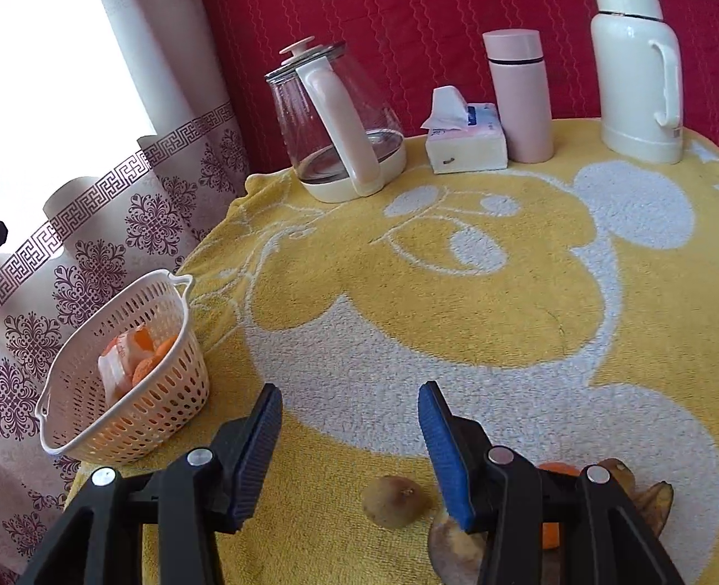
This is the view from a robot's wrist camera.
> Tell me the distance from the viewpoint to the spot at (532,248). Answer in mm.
approx. 244 mm
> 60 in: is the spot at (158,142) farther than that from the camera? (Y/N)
N
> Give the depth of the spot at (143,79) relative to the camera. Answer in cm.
approx. 53.7 cm
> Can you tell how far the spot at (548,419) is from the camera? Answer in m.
approx. 0.151 m
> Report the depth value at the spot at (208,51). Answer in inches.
approx. 28.3 in
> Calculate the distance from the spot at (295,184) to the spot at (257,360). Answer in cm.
approx. 31.0 cm
